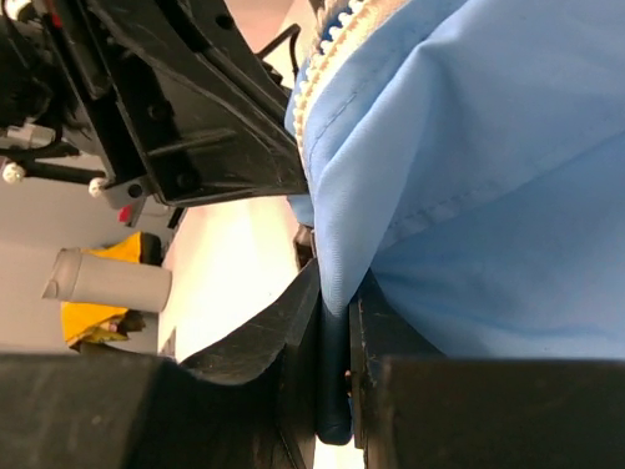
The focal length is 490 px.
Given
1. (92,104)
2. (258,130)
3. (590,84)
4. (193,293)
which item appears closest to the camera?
(590,84)

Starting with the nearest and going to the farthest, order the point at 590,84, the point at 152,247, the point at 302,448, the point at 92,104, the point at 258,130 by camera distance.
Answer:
the point at 302,448 → the point at 590,84 → the point at 258,130 → the point at 92,104 → the point at 152,247

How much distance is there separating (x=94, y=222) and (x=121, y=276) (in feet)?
5.089

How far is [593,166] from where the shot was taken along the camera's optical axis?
0.144m

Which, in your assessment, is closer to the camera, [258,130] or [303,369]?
[303,369]

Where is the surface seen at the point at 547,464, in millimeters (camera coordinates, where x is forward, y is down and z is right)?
(30, 15, 15)

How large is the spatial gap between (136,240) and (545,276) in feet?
6.975

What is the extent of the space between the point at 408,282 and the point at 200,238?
2.344 ft

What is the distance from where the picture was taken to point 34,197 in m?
2.139

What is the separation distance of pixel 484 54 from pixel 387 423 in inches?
4.22

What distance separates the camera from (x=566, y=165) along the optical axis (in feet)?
0.478

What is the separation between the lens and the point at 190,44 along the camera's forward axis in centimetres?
19.2

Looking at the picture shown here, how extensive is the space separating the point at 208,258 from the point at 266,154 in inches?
23.61

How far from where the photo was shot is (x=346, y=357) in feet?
0.258

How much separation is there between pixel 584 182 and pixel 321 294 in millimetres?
93

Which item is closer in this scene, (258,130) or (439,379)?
(439,379)

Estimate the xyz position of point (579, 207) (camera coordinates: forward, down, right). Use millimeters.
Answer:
(145, -8, 83)

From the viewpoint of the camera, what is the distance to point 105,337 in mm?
1759

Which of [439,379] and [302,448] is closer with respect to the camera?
[439,379]

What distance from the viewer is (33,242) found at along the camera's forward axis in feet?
7.317

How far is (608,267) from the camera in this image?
5.57 inches

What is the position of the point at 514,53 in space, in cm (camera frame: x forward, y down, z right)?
(11.9, -4.7, 5.2)

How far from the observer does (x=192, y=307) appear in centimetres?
76.4
